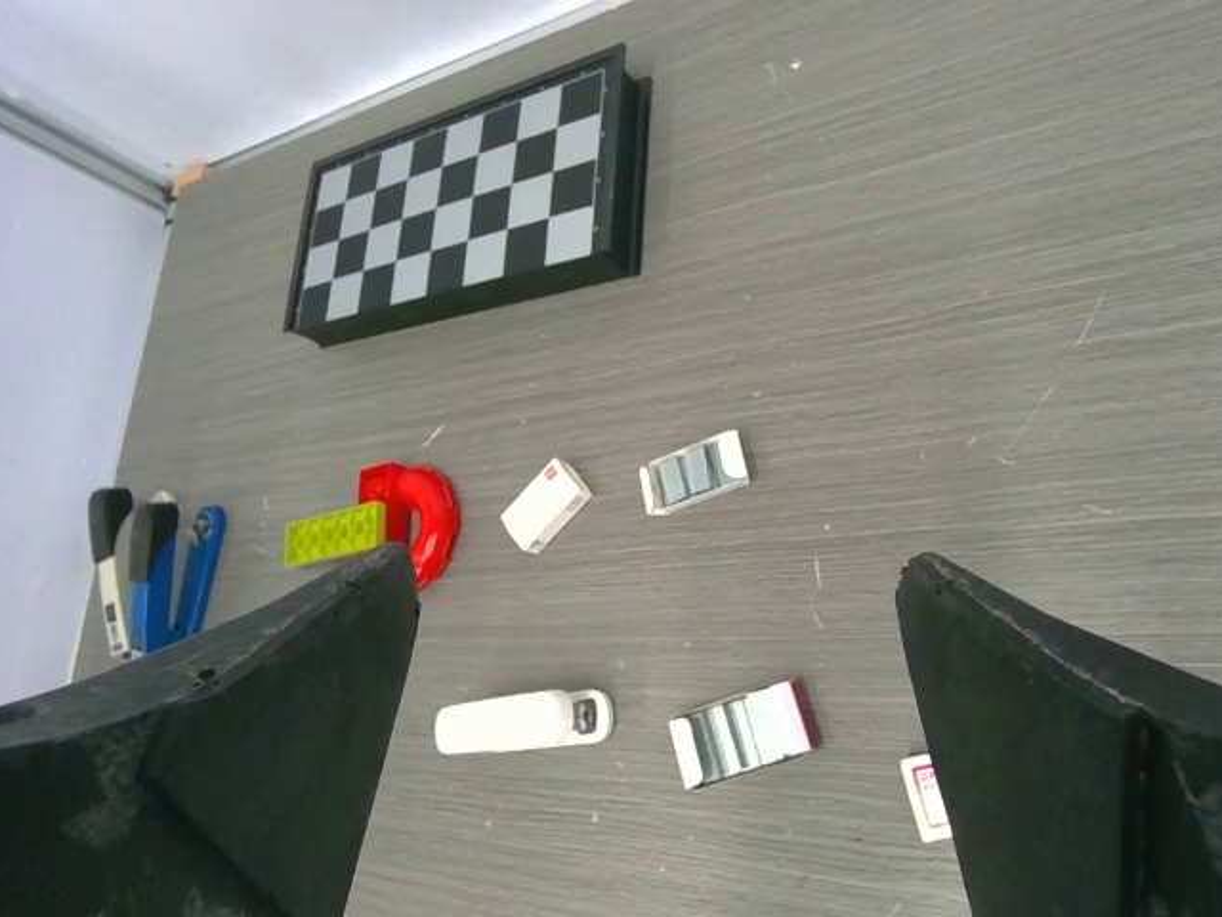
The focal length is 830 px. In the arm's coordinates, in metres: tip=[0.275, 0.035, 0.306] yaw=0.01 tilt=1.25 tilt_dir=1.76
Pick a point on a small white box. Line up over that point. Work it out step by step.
Small white box: pixel (554, 495)
Where the gripper would land: (954, 684)
Gap right in the picture ≈ -0.225 m
Gap up in the picture ≈ 0.122 m
Picture right, in the arm's axes = (cos(yaw), sin(yaw)) = (cos(0.01), sin(0.01)) = (1.000, 0.010)
Picture up, in the arm's axes = (-sin(yaw), cos(yaw)) = (-0.010, 1.000)
Move = gap right × picture right + gap up × picture up = -0.225 × (1.000, 0.010) + 0.122 × (-0.010, 1.000) = (-0.226, 0.120) m
Goal = tip + move = (0.275, 0.035) + (-0.226, 0.120) = (0.049, 0.155) m
Length of the move = √((-0.226)² + 0.120²) = 0.256 m
Lined up already (within 0.02 m)? 0.256 ≥ 0.02, so no
